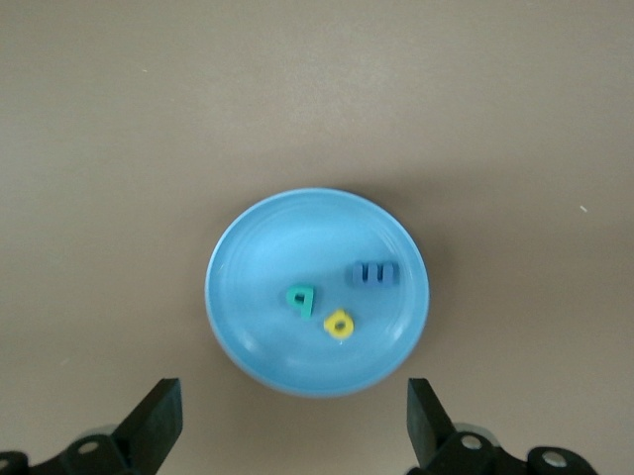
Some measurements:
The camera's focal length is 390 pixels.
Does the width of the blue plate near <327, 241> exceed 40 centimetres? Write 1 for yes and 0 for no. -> 0
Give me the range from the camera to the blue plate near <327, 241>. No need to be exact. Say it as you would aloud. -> Thirty-five centimetres.
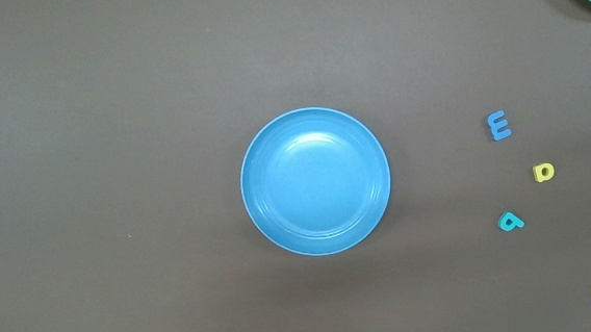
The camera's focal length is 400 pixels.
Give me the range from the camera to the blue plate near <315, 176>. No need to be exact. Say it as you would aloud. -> Fifty-five centimetres.
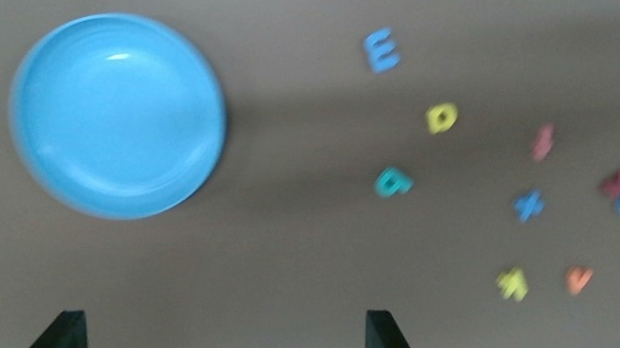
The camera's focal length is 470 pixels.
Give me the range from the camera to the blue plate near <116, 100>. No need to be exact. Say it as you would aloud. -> Forty-six centimetres.
